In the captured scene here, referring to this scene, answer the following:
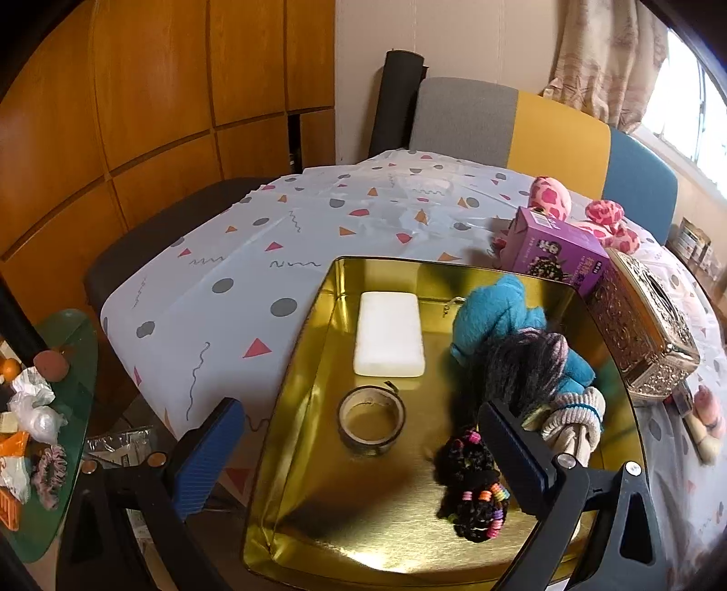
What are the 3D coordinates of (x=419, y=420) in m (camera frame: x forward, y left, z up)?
(0.210, -0.047, -0.083)

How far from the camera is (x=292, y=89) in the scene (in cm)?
87.0

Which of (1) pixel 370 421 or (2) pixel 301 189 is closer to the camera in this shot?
(1) pixel 370 421

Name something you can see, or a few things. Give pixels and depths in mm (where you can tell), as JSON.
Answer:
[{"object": "tape roll", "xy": [370, 421], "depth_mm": 211}, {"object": "green side table", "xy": [68, 432]}, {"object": "pink spotted plush", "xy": [591, 214]}, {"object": "white soft block", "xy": [389, 334], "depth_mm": 246}, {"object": "gold tin tray", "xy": [300, 364], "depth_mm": 200}, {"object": "ornate gold box", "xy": [645, 328]}]

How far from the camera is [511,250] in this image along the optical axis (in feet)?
0.959

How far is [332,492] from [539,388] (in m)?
0.171

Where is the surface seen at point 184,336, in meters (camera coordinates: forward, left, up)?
(0.271, 0.200, -0.021)

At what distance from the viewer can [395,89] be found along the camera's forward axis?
0.872 m

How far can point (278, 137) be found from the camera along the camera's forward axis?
951mm

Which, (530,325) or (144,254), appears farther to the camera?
(144,254)

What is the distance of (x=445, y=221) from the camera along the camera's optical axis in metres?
0.449

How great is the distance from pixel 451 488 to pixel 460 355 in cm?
11.3

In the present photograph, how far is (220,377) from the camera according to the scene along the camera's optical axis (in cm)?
23.6

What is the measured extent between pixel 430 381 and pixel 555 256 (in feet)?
0.647

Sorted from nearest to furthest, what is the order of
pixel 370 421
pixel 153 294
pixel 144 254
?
1. pixel 370 421
2. pixel 153 294
3. pixel 144 254

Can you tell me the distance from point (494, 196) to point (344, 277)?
1.591 ft

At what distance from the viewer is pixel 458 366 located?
0.246 m

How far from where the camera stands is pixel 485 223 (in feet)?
1.488
